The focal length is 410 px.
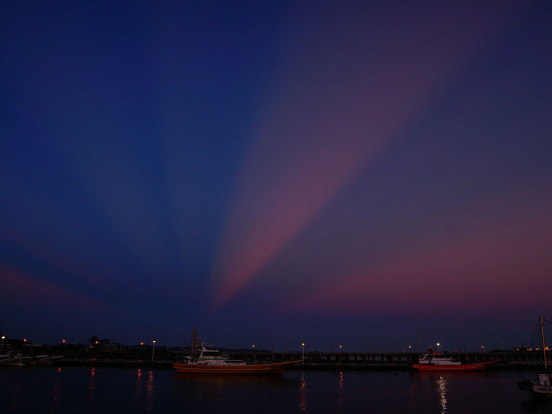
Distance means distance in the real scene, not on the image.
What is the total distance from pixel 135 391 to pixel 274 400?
1890cm

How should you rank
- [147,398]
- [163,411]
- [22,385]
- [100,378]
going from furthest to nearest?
[100,378]
[22,385]
[147,398]
[163,411]

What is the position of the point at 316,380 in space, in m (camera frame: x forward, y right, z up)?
(68.83, 6.74, -29.40)

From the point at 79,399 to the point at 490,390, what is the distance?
2046 inches

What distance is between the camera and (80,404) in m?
39.5

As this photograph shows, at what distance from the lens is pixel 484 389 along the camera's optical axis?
188 ft

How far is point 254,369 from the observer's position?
72.8 m

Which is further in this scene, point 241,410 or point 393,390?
point 393,390

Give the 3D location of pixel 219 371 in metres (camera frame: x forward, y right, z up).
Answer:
(72.71, -10.00, -29.41)

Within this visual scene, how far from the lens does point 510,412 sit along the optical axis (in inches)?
1521

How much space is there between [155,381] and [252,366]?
56.1 ft

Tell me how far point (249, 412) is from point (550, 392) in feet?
103

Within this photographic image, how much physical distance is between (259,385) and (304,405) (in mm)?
18968

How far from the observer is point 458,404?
43.3 m

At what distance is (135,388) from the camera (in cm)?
5355

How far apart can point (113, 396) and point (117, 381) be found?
1665 cm

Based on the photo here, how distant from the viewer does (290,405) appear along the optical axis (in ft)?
133

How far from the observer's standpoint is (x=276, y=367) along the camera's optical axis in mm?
73736

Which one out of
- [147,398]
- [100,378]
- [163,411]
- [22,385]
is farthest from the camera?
[100,378]

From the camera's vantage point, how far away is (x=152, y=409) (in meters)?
38.0

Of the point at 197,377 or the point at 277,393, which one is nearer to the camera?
the point at 277,393

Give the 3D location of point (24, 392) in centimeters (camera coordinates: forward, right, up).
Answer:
(4629, -2825, -2109)

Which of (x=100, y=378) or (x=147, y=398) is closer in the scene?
(x=147, y=398)
